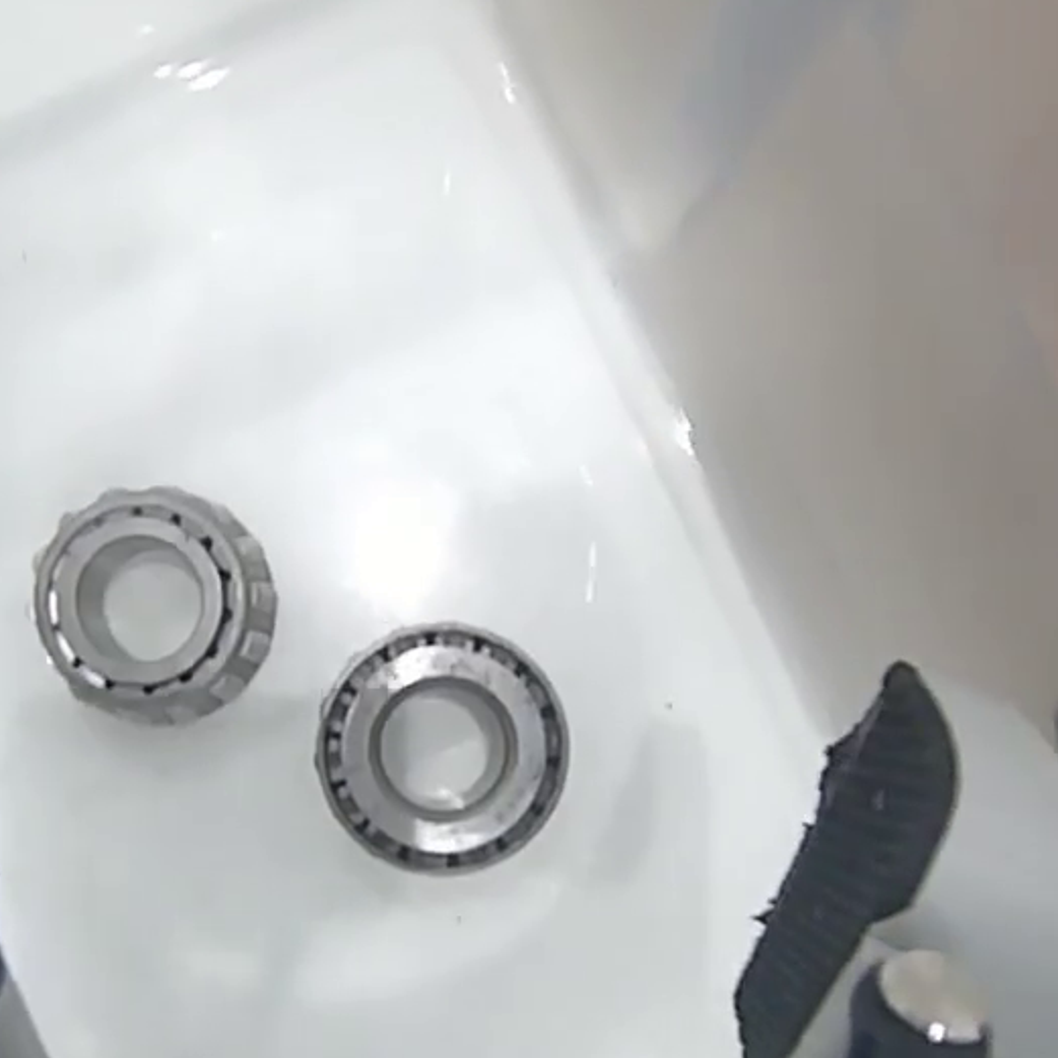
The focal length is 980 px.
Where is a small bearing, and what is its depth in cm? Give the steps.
Position in the image: (153, 598)
Opposite edges: (35, 605), (277, 605)
Apparent span = 277 - 35 = 242 px
Physical span ~ 3.7 cm
Distance = focal length * physical span / apparent span = 980 * 3.7 / 242 = 15.0 cm
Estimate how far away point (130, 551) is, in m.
0.153
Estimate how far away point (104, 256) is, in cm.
16.3
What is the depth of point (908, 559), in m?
0.129
